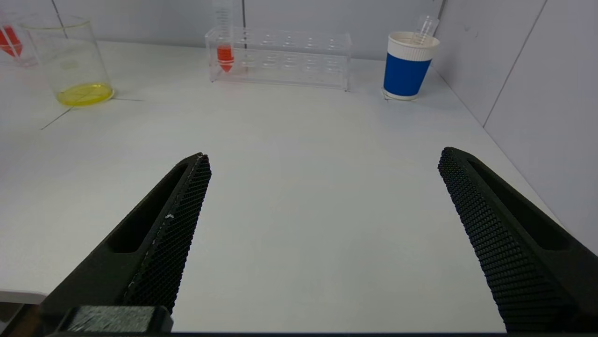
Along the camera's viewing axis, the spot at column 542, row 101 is 13 in out.
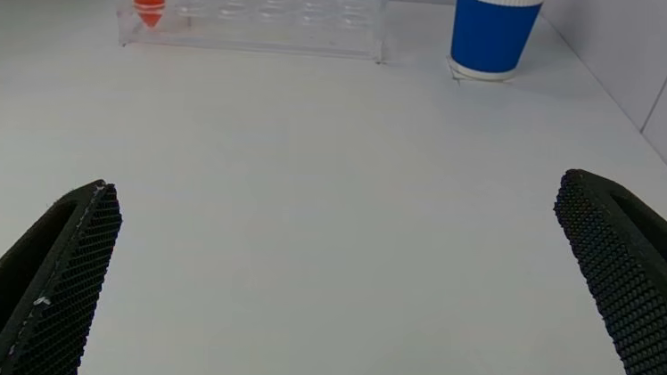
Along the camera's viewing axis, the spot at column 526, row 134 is 18 in out.
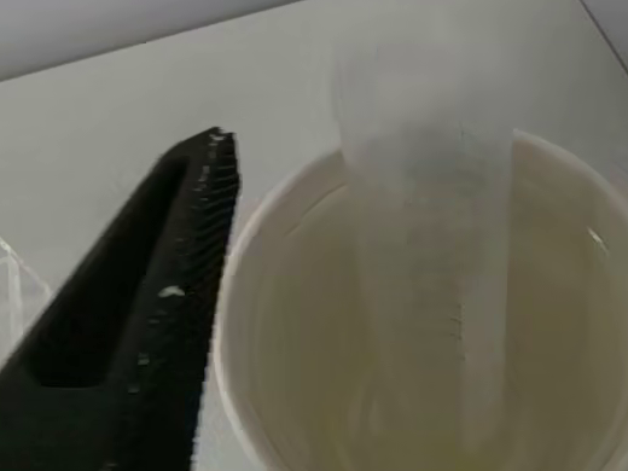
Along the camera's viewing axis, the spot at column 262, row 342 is 5 in out.
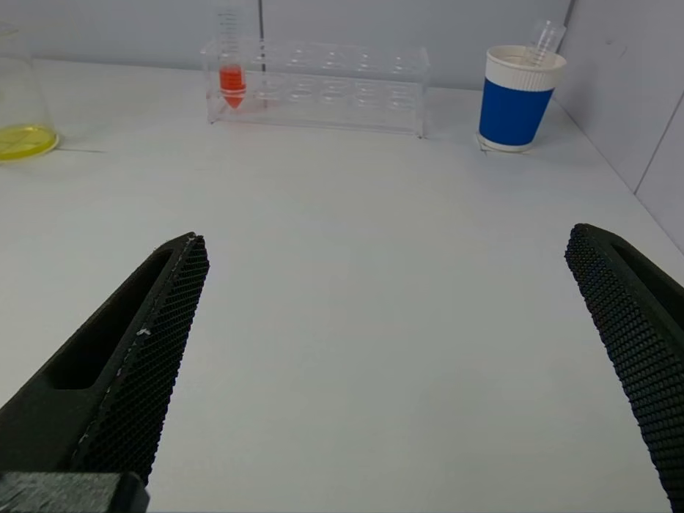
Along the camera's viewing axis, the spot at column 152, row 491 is 8 in out.
